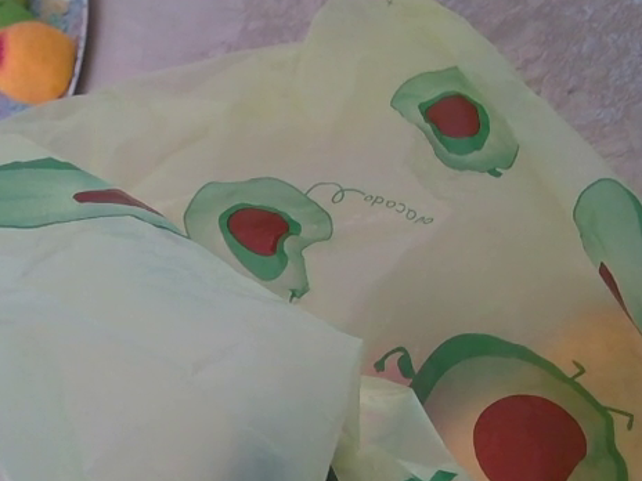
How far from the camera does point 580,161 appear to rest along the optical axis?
8.11 inches

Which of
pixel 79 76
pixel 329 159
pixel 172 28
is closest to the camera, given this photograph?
pixel 329 159

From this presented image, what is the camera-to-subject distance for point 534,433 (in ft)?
0.656

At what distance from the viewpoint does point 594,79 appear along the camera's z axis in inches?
8.30

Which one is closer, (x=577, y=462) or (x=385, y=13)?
(x=577, y=462)

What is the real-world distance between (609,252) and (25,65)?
40.7 centimetres

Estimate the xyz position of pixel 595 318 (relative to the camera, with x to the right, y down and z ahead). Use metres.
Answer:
(0.096, 0.028, 0.197)

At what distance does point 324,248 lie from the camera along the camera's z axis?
0.260 metres

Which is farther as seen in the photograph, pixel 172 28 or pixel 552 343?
pixel 172 28

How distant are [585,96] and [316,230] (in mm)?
123

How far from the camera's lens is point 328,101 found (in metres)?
0.273

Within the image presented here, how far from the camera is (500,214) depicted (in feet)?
0.734

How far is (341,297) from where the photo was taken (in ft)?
0.810

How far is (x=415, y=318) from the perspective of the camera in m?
0.233

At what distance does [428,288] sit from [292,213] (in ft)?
0.256

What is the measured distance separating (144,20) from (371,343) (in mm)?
303

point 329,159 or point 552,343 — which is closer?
point 552,343

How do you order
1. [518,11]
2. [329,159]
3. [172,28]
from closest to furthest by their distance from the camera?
[518,11] < [329,159] < [172,28]

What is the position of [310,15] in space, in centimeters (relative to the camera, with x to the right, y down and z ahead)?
(-0.6, -12.1, 29.9)

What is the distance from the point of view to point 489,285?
221 mm

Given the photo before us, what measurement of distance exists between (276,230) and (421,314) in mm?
83

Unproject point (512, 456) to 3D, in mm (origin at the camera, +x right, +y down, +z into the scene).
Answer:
(70, 79, 201)

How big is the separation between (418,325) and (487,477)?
0.207 feet
